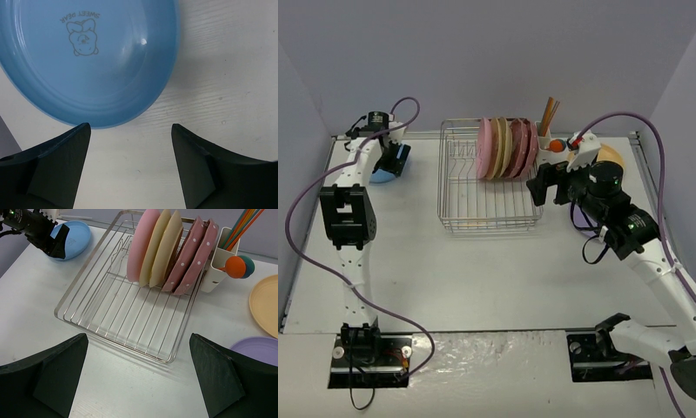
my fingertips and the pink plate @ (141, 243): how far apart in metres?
About 0.270 m.
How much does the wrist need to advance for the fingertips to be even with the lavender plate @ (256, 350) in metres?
About 0.118 m.
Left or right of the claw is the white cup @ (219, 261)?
Right.
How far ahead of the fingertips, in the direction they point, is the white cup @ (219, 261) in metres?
About 0.266 m.
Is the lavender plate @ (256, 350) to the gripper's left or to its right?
Right.
